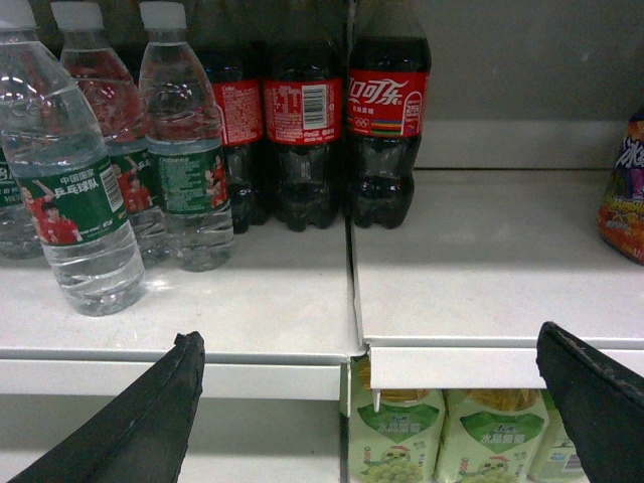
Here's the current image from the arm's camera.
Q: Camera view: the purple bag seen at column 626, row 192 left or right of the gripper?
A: Right, no doubt.
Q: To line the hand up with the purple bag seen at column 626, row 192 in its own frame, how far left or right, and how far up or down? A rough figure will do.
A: The gripper should go 268 mm to the right and 75 mm down.
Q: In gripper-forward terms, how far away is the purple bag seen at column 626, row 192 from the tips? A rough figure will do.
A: About 283 mm.
